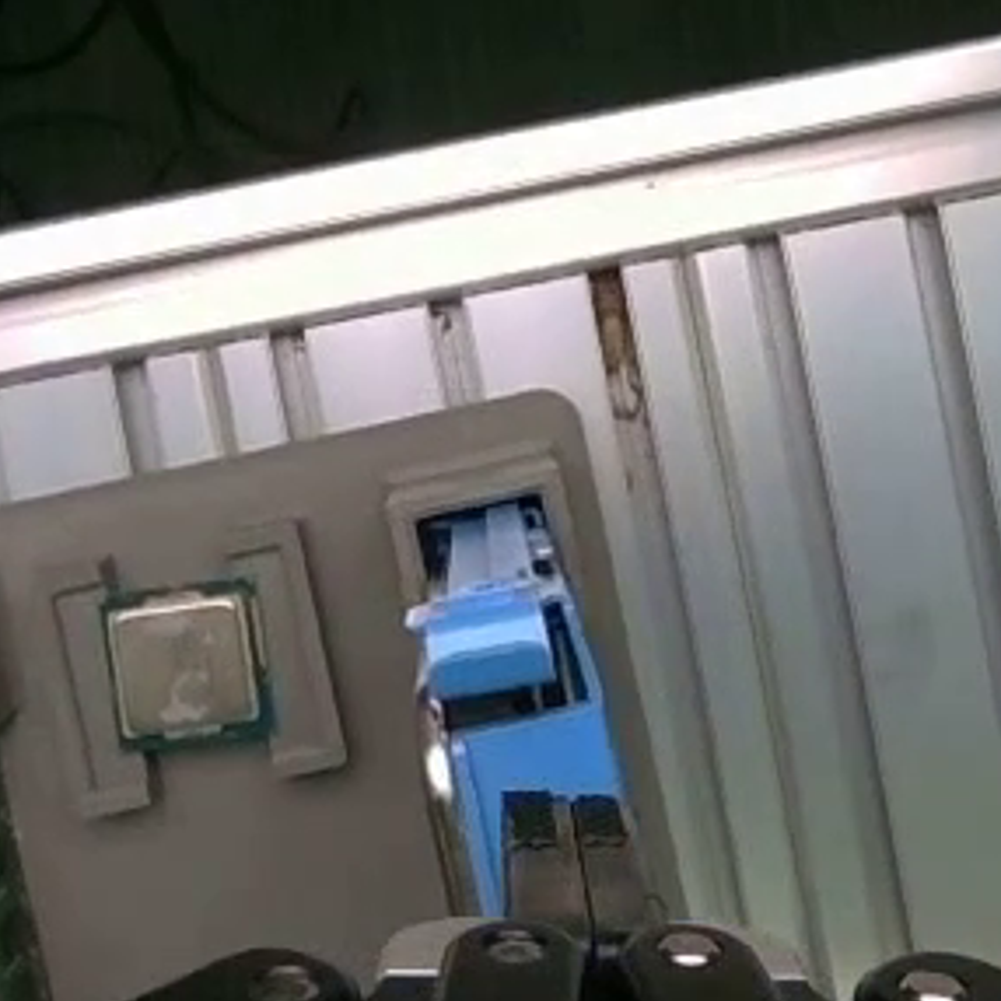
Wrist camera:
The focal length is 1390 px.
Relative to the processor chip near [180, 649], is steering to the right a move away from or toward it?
Away from.
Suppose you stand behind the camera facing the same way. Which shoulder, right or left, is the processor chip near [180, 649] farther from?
Right.
